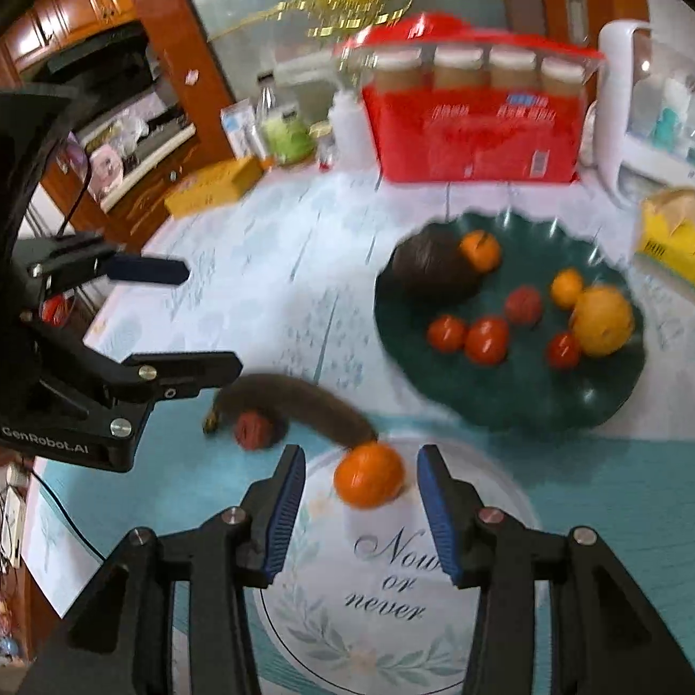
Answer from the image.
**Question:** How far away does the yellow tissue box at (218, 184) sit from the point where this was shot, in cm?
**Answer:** 45.7 cm.

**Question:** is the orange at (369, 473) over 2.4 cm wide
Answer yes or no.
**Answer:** Yes.

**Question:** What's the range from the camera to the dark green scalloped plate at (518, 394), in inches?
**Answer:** 8.6 in.

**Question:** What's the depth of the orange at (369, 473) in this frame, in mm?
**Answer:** 181 mm.

